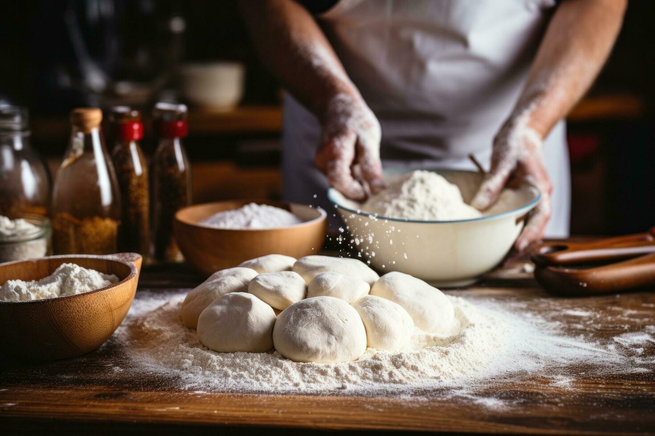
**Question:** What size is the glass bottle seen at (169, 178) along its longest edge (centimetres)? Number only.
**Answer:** 20.0

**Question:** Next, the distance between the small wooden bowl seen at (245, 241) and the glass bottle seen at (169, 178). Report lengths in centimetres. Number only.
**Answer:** 16.3

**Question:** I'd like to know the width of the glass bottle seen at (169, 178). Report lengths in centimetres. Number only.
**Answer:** 4.8

